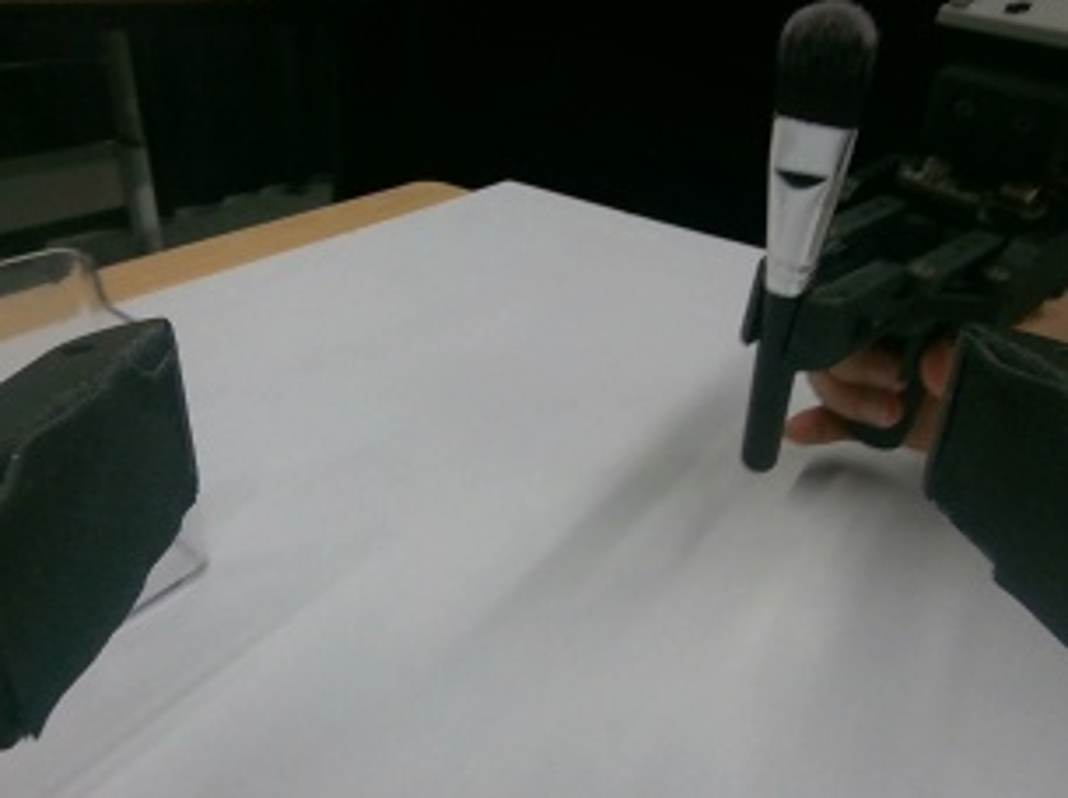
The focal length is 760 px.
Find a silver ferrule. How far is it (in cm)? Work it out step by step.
Position in the image: (810, 145)
Opposite edges: (769, 201), (831, 216)
Size in pixels = √((831 - 769)² + (216 - 201)²) = 64 px
True size ≈ 1.5 cm
Depth = focal length · true size / size in pixels = 760 · 1.5 / 64 = 17.8 cm
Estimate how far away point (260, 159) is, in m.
2.55
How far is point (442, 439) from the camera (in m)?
0.34
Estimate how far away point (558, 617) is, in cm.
25.7
